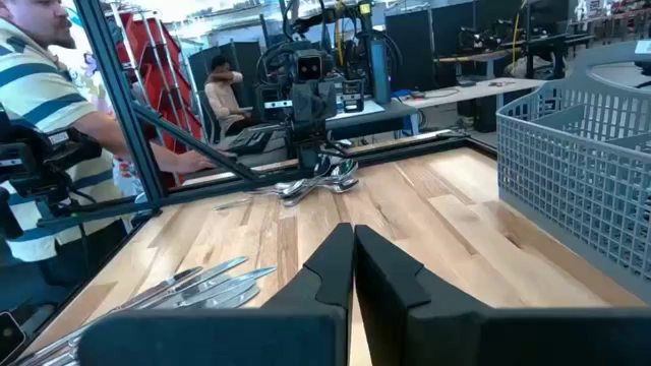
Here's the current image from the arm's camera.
[request] Estimate the distance that separates the surface at x=110, y=281 and the surface at x=616, y=155. Roughly is fine.
[reply] 0.63 m.
[request] Compute the depth of the surface at x=437, y=344 in camera coordinates. Roughly is fine.
[reply] 0.05 m.
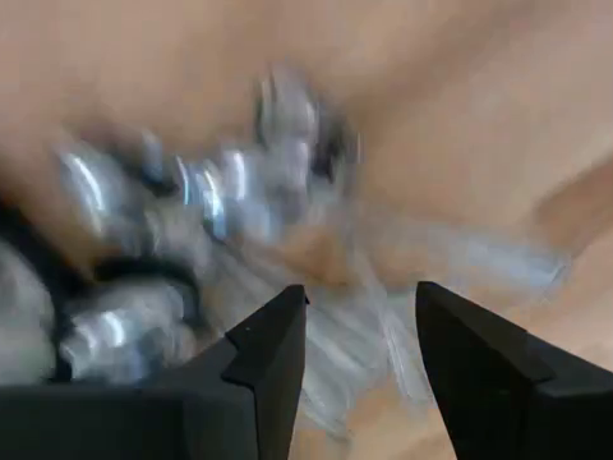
[request] Estimate the distance that separates the surface at x=0, y=288 and the surface at x=78, y=107. Roughly is fine.
[reply] 0.08 m.
[request] Compute the depth of the surface at x=563, y=293 in camera coordinates. Roughly is fine.
[reply] 0.21 m.
